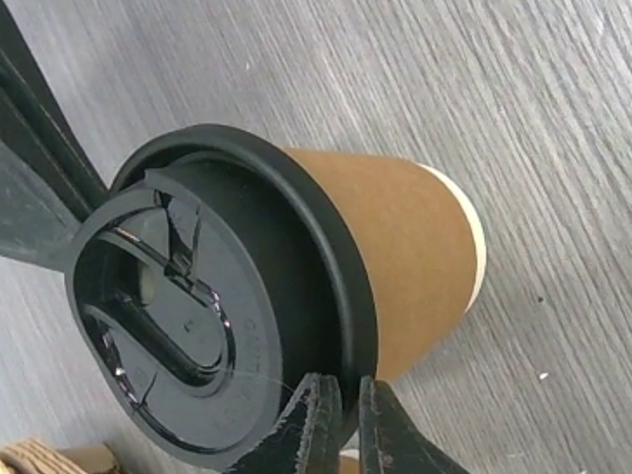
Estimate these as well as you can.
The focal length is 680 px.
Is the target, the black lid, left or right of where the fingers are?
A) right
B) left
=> B
